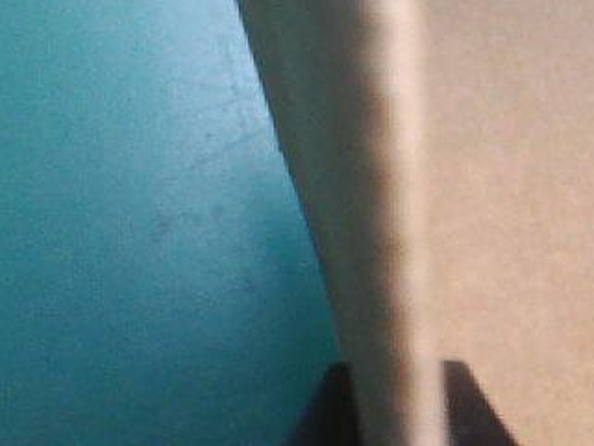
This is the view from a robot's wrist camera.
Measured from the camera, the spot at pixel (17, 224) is 12.1 in away.
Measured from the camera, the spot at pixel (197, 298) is 12.1 in away.
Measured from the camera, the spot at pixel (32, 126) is 12.3 in away.
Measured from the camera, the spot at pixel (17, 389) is 11.9 in away.
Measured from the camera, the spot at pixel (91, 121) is 12.3 in away.
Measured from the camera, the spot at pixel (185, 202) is 12.3 in away.
